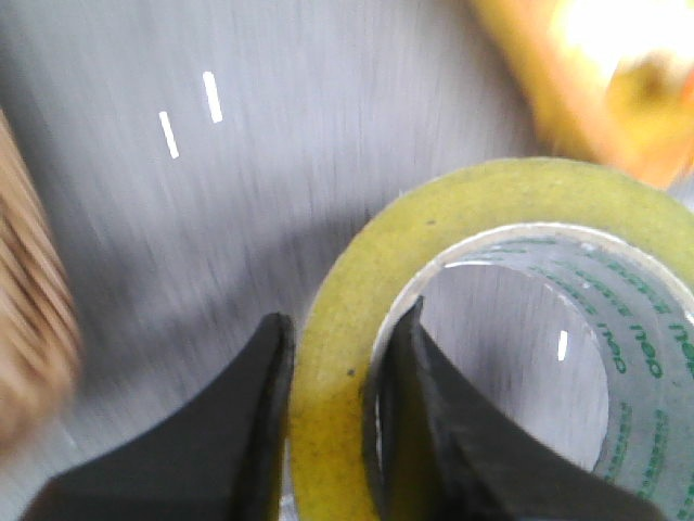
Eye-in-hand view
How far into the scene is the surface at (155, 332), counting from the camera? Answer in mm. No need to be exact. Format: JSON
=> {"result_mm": 201}
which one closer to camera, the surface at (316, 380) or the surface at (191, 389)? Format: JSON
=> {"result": "surface at (316, 380)"}
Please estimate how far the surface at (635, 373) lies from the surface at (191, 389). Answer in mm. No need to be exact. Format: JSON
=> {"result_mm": 148}
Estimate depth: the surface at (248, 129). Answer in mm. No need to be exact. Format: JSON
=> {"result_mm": 230}
